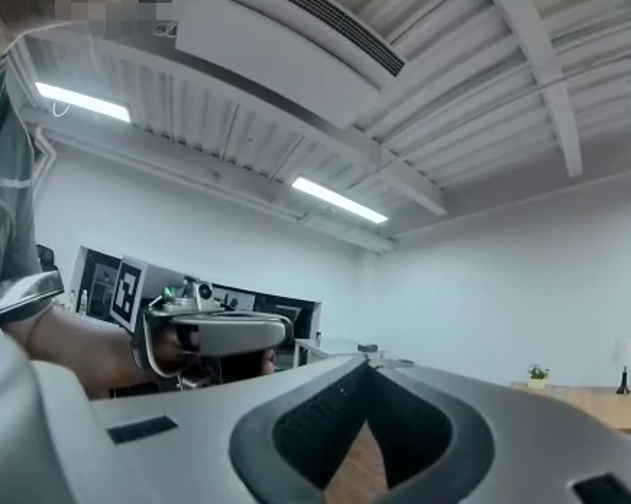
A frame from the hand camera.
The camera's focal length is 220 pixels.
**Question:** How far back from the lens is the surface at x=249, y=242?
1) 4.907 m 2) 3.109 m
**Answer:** 2) 3.109 m

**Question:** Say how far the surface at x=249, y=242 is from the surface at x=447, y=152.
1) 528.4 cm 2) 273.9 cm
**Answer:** 2) 273.9 cm

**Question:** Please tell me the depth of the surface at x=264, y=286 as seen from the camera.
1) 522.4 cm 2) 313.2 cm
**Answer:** 2) 313.2 cm

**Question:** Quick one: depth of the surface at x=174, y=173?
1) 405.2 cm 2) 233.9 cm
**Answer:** 2) 233.9 cm

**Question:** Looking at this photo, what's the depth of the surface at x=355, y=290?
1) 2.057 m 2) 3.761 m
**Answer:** 2) 3.761 m

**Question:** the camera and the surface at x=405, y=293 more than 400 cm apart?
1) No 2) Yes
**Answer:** 1) No

